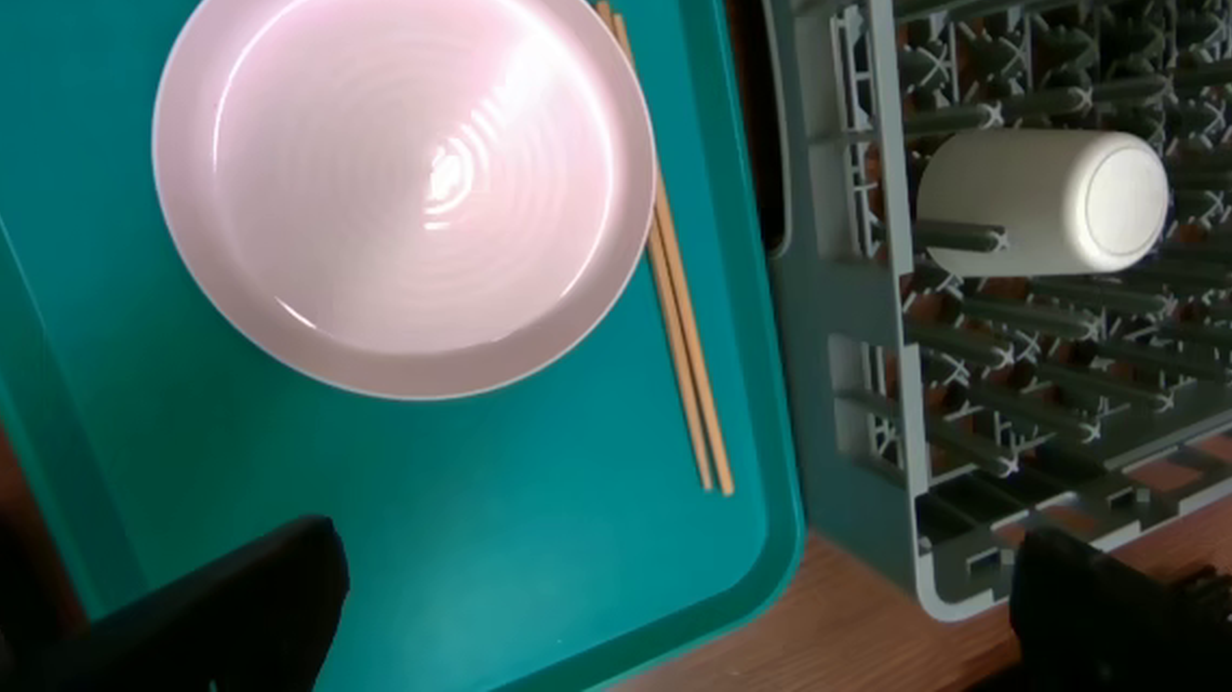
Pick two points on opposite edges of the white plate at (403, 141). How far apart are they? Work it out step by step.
Real size ≈ 18.6 cm
Opposite edges: (154, 157), (653, 157)
Size in pixels = 653 − 154 = 499 px
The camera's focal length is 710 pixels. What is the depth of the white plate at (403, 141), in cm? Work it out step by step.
Distance from the camera = focal length × real size ÷ size in pixels = 710 × 18.6 ÷ 499 = 26.5 cm
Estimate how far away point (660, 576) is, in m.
0.363
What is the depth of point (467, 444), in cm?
31.8
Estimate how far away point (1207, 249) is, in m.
0.446
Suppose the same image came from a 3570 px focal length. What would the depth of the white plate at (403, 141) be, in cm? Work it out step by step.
Distance from the camera = focal length × real size ÷ size in pixels = 3570 × 18.6 ÷ 499 = 133.1 cm
